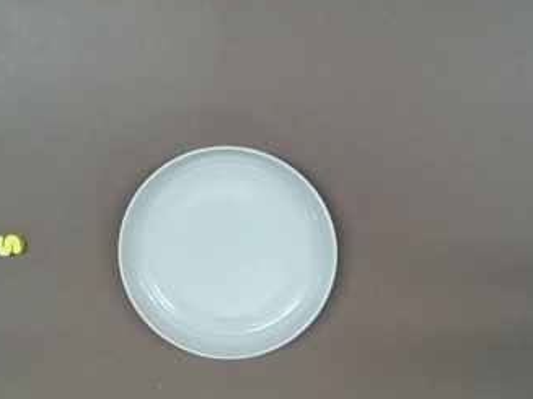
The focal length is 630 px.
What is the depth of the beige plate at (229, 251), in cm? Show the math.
Actual size ≈ 20.0 cm
Edge pixels: (118, 253), (338, 253)
Size in pixels = 338 - 118 = 220 px
Distance = focal length · actual size / size in pixels = 630 · 20.0 / 220 = 57.3 cm
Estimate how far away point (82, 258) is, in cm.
60.5
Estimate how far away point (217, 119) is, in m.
0.57
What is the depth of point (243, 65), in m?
0.56
